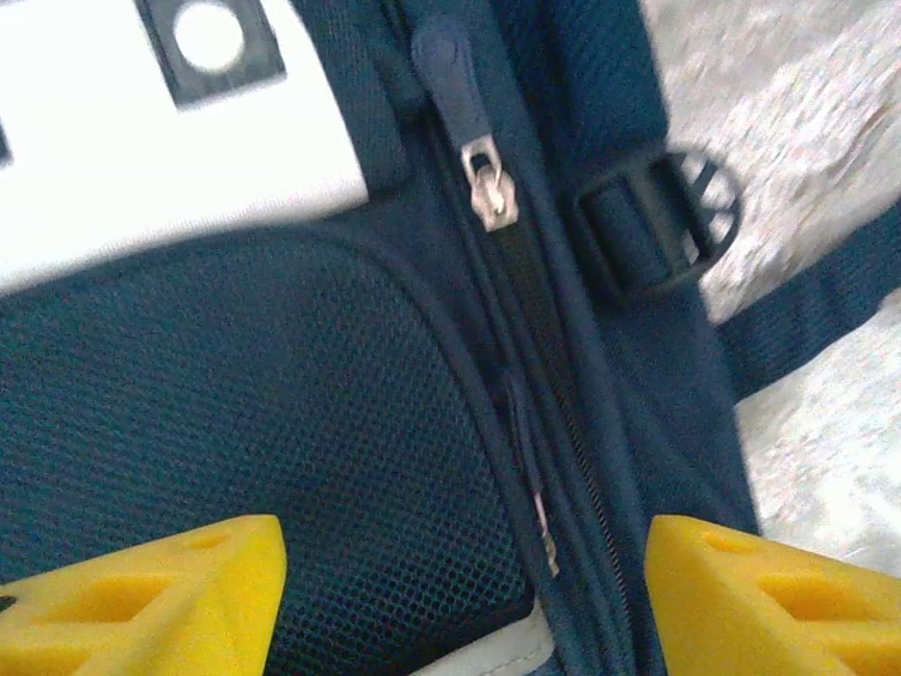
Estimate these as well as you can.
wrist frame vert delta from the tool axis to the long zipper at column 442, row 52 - Up: 7.6 centimeters.
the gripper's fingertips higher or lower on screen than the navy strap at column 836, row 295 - Lower.
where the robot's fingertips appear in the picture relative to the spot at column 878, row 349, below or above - Below.
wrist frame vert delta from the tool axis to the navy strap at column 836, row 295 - Up: 0.8 centimeters.
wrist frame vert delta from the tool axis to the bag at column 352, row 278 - Up: 3.3 centimeters.
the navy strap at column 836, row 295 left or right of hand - Right.
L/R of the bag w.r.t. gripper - Left.
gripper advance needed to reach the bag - 4.2 centimeters.
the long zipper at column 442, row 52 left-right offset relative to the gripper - Left: 0.5 centimeters.
